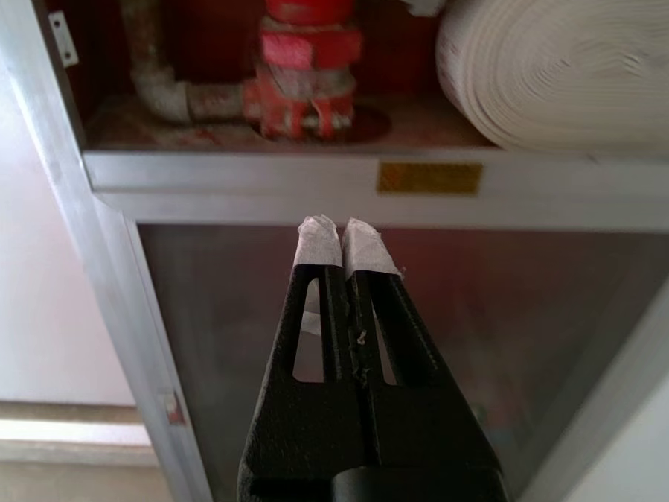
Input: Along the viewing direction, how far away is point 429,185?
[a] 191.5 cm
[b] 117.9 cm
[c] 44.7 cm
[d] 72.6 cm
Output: c
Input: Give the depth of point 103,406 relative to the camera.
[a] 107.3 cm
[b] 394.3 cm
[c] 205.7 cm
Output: a
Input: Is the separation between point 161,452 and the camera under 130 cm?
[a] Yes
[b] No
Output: a
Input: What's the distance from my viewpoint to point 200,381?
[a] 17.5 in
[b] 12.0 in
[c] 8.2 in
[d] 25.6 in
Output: d
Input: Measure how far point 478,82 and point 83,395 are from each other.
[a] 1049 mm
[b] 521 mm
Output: a
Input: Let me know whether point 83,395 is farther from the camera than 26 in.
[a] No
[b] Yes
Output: b
